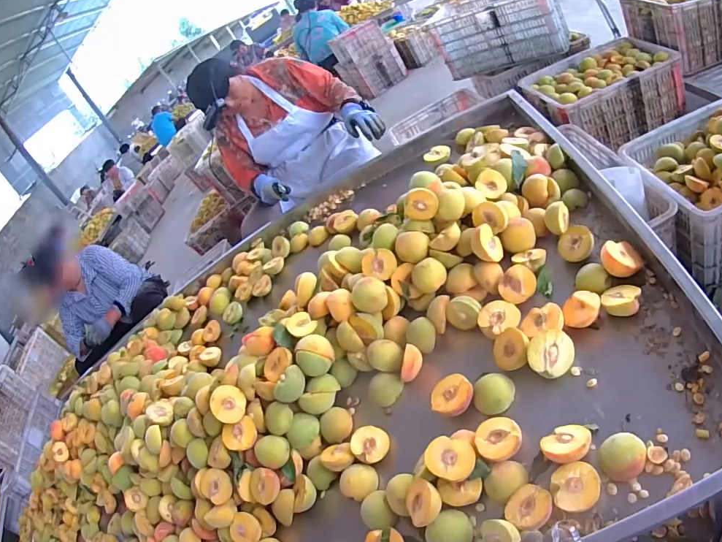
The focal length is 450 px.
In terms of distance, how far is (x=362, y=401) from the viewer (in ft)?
2.483

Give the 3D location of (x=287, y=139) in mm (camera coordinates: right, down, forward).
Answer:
(-273, -451, 1512)

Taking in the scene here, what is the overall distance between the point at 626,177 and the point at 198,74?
1252 mm

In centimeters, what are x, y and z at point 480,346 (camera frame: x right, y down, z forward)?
(20.2, 12.8, 73.3)

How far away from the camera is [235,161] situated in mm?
1560

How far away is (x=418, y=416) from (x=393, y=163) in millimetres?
793

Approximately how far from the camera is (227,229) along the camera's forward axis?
226.8 centimetres

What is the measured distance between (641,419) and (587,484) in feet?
0.388

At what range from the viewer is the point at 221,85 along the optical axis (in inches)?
49.03

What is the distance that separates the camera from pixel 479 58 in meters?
1.651

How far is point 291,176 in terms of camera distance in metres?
1.668

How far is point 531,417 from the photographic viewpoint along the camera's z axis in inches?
21.78

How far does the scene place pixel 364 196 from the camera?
4.141 ft

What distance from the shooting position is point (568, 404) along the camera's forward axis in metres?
0.538

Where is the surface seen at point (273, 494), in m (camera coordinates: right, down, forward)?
(-0.162, 0.349, 0.663)
